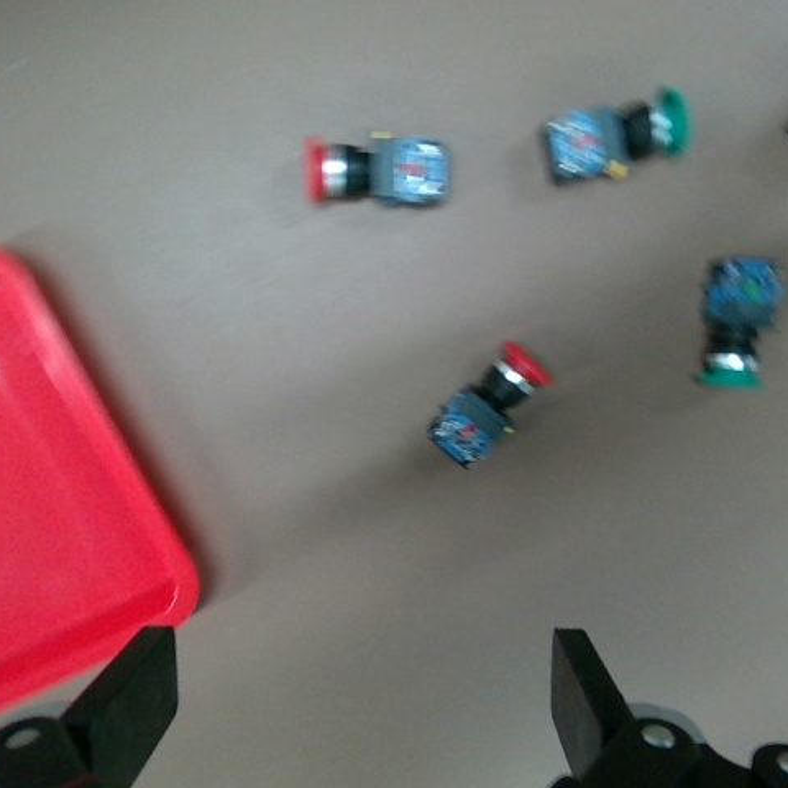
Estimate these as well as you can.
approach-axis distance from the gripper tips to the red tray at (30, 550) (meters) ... 0.249
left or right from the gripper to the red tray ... left
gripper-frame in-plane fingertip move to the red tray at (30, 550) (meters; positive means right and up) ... -0.239, -0.059
